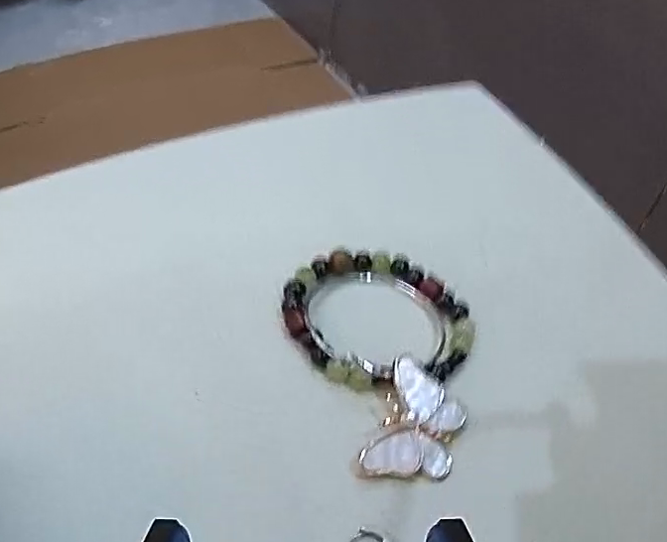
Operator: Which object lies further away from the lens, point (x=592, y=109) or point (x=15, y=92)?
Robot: Point (x=15, y=92)
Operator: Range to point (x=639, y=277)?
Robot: 25.1 cm
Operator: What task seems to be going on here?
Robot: The gripper seems to be getting ready to pick up the jewellery on the table.
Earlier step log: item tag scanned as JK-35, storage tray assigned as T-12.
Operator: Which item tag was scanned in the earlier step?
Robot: The item tag scanned was JK-35.
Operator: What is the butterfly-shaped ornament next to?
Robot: The beaded bracelet
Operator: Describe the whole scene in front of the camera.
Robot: A pale, smooth tabletop fills most of the view, with a bracelet of green, dark and reddish-brown beads lying on it around a silver-coloured ring or bangle. A white butterfly-shaped ornament with gold-coloured edging sits at the front of the bracelet. Behind the table are a brown cardboard-like surface and a dark floor, and two dark tips show at the bottom edge.
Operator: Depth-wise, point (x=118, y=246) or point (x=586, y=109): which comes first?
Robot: Point (x=118, y=246)
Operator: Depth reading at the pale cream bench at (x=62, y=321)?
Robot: 19.9 cm
